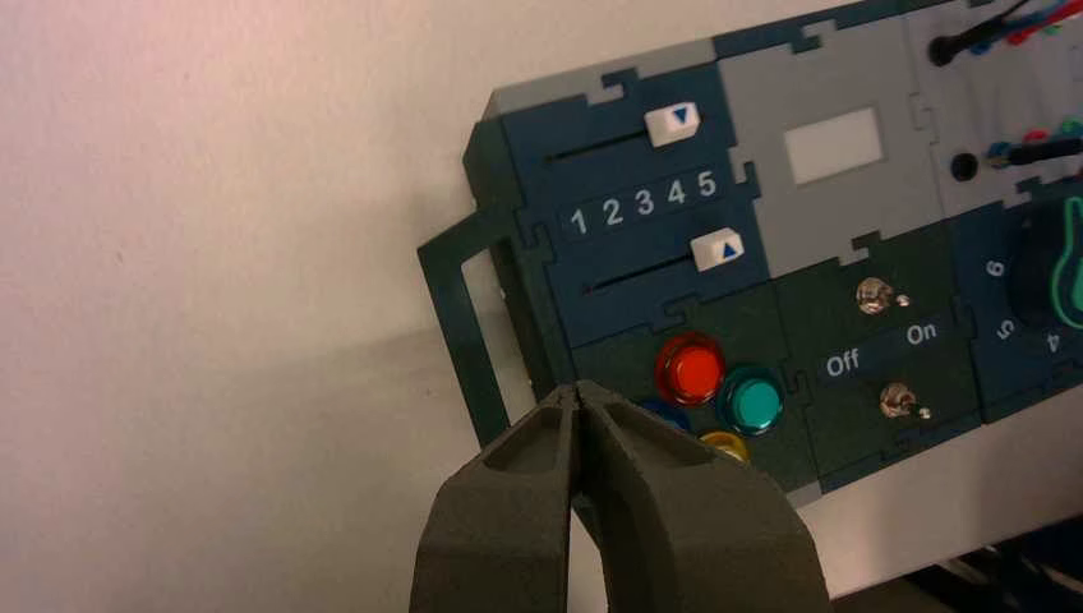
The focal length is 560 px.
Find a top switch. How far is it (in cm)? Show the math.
Pixel: (674, 120)
Edges: (647, 131), (699, 115)
Size in pixels = √((699 − 647)² + (131 − 115)²) = 54 px
Real size ≈ 2.3 cm
Depth = focal length × real size / size in pixels = 560 × 2.3 / 54 = 23.9 cm
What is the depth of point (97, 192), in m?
0.251
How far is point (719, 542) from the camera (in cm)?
7.0
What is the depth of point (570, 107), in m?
0.231
